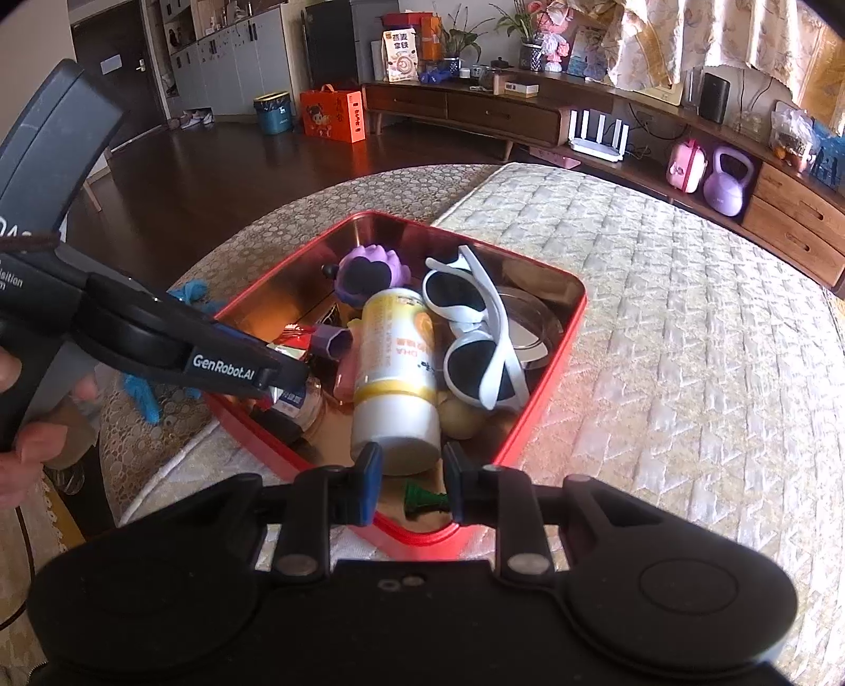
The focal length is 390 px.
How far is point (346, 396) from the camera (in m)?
0.232
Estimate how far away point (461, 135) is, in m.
1.931
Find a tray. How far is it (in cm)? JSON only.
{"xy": [291, 291], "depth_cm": 26.9}
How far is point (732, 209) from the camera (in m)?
1.045
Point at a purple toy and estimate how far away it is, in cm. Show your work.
Location: (368, 270)
Opposite edges: (335, 292), (397, 256)
Size in the image = √((397 − 335)² + (292 − 256)²) = 72 px
Physical size ≈ 4.8 cm
Depth = focal length × physical size ÷ size in the image = 390 × 4.8 ÷ 72 = 26.0 cm
